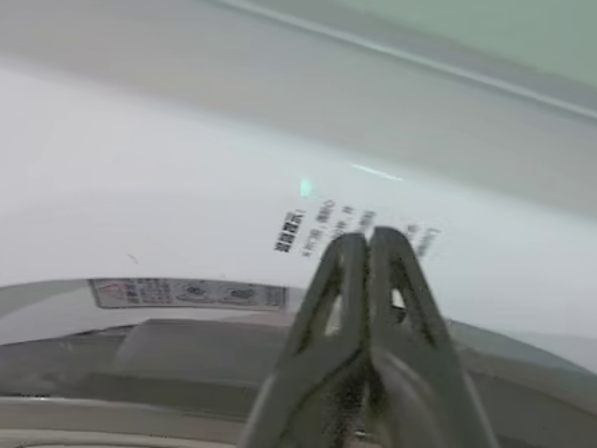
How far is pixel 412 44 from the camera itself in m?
0.162

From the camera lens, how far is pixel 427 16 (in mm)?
154

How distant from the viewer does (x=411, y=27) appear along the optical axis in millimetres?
157

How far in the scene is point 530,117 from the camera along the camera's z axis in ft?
0.549

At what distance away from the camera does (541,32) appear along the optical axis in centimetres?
15.2
